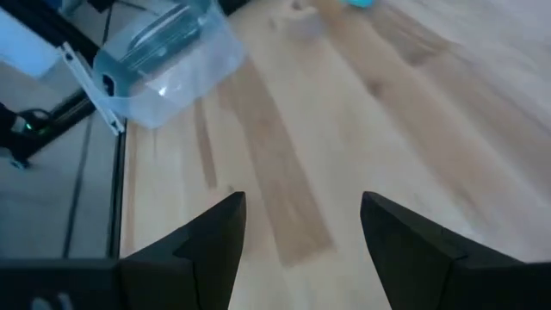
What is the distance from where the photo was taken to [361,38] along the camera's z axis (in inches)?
11.89

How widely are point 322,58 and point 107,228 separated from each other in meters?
0.33

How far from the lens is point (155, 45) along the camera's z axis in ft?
1.50

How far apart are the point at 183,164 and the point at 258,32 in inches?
8.43

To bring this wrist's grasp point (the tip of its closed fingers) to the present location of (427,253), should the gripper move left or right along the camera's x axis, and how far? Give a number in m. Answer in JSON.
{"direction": "right", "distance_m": 0.025}

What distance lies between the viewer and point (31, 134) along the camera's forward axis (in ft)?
1.71

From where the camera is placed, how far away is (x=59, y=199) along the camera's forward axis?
2.09 metres

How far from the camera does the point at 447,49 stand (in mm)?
249

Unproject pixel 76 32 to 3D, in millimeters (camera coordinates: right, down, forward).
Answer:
(-305, -191, 417)

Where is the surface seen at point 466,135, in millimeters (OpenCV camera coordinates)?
(140, -18, 208)

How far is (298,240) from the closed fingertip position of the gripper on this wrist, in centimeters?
12.9

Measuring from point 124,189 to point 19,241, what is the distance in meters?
2.49

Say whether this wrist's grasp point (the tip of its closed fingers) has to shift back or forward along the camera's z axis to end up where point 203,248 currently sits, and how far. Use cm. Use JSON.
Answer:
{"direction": "back", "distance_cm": 4.6}

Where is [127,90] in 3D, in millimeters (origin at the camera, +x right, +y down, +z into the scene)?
(-245, -111, 452)

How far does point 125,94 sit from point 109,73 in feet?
0.12

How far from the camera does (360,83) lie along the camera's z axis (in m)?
0.28

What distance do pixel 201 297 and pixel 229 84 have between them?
33.6 cm

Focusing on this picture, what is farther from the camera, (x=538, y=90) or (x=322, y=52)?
(x=322, y=52)

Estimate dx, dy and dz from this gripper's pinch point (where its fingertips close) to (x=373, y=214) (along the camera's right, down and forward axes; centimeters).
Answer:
(2.1, 0.0, -1.5)

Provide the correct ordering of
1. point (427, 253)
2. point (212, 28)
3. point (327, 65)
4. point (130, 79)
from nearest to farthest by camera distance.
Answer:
1. point (427, 253)
2. point (327, 65)
3. point (212, 28)
4. point (130, 79)

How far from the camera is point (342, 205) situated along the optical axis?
226 mm

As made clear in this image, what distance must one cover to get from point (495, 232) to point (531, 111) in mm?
94

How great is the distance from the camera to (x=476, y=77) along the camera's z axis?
8.86 inches

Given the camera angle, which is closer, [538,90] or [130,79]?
[538,90]

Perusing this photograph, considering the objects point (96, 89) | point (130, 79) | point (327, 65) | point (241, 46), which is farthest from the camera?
point (130, 79)

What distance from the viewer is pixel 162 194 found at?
327 millimetres

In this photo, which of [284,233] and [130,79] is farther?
[130,79]
